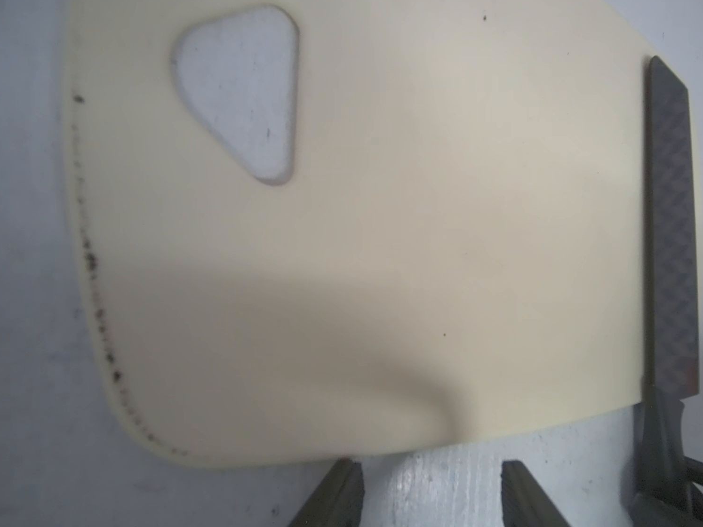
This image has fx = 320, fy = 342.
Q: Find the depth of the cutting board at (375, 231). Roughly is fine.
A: ~10 cm
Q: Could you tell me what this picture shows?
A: A cream cutting board with a rounded triangular hole and dark specks along one edge lies on a pale surface, with a dark grey textured object at the right and two dark gripper tips at the bottom.
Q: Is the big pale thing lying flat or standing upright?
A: Lying flat
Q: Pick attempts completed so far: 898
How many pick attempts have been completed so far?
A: So far, 898 pick attempts have been completed.
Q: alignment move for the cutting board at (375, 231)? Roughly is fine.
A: left: 1 cm, up: 5 cm
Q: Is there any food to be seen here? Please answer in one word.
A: No
